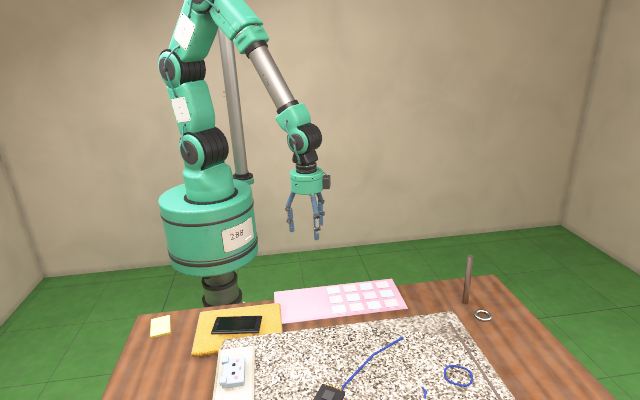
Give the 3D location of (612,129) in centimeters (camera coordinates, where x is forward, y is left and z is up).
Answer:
(280.6, -201.4, 48.6)

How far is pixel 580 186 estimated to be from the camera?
3144 millimetres

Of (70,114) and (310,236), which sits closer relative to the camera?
(70,114)

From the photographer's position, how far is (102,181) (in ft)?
9.02

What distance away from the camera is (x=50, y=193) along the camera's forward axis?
2730 millimetres

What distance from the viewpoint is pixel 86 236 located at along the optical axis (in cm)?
287.6

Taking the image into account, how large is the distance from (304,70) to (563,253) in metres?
2.27

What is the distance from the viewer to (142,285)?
2.81 metres

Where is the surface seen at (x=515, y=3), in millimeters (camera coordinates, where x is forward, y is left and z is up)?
(2684, -1288, 1295)

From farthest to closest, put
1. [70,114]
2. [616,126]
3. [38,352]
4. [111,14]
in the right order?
[616,126], [70,114], [111,14], [38,352]

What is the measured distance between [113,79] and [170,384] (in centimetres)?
208.2

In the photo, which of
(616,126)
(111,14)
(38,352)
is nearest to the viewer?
(38,352)

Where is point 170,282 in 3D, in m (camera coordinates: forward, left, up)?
(2.828, 1.038, -0.573)

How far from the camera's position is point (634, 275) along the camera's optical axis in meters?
2.69

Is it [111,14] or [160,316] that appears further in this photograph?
[111,14]

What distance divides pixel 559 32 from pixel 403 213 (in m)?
1.64

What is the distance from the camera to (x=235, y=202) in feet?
4.70

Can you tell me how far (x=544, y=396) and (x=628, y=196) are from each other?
91.71 inches

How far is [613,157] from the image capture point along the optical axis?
2.82 meters

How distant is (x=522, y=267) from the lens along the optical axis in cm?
283.0

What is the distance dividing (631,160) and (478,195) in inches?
38.63

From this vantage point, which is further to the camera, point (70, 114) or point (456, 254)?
point (456, 254)

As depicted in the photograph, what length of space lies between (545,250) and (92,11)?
11.180 feet
